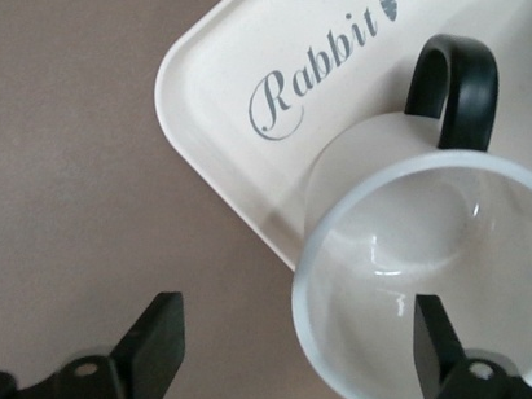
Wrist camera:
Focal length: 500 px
Operator: Scanning upward from the bottom edge of the image, which of the white cup at (442, 258) or the word Rabbit at (312, 62) do you hit last?
Robot: The word Rabbit.
Operator: Suppose a detector swapped the horizontal pixel positions of the white cup at (442, 258) and the word Rabbit at (312, 62), with x growing rightward. Would the x-value it gives the white cup at (442, 258) be too large or too small?
Robot: Too small.
Operator: Between the white cup at (442, 258) and the word Rabbit at (312, 62), which has the smaller pixel column number, counting from the image's left edge: the word Rabbit at (312, 62) or the white cup at (442, 258)?
Robot: The word Rabbit.
